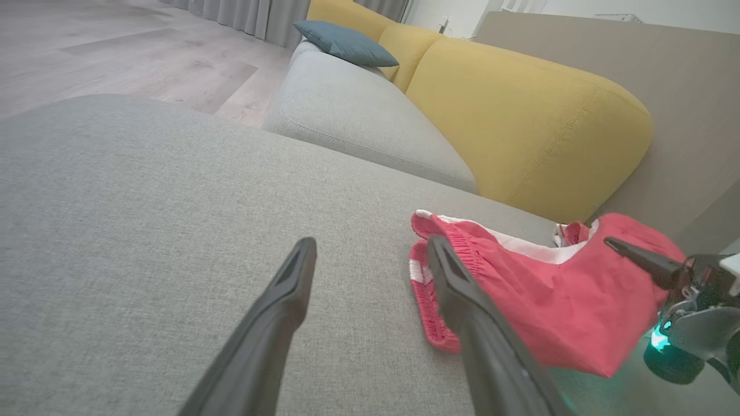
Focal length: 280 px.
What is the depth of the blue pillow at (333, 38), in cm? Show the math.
Actual size ≈ 66.3 cm
Endpoints: (294, 23), (398, 64)
Apparent size = sqrt((398 - 294)^2 + (64 - 23)^2) = 112 px
Depth = focal length * actual size / apparent size = 280 * 66.3 / 112 = 165.8 cm
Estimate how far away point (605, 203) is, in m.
0.78
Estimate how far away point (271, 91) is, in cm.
178.3
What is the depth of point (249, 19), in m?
3.04
